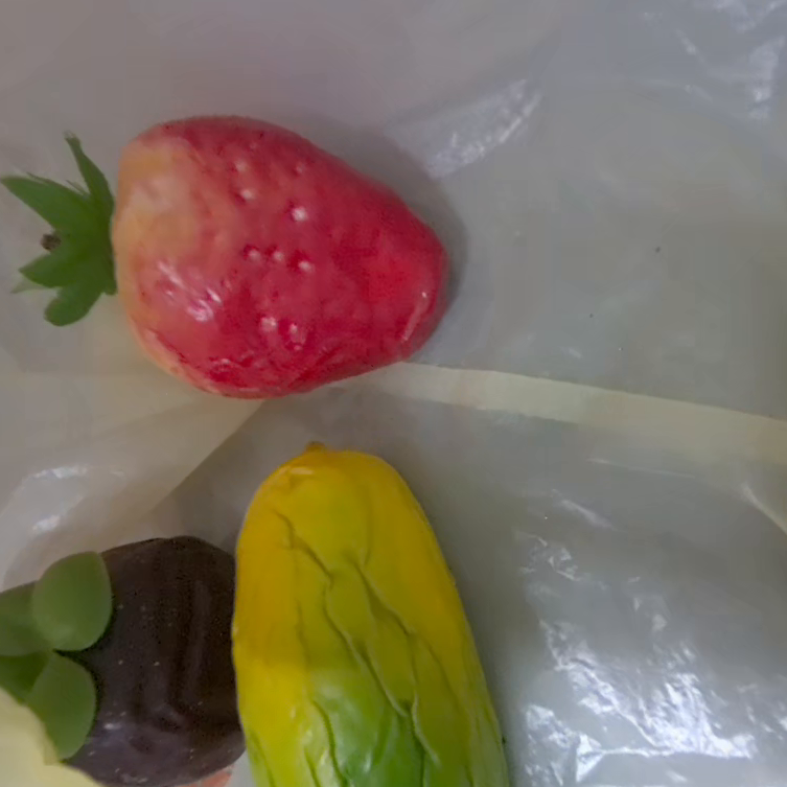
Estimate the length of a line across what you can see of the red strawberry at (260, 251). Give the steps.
Physical span ≈ 9.1 cm
Edge pixels: (58, 288), (423, 223)
Span in the image = sqrt((423 - 58)^2 + (288 - 223)^2) = 371 px
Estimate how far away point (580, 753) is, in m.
0.159
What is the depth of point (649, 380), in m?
0.150
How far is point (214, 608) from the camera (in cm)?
16.7
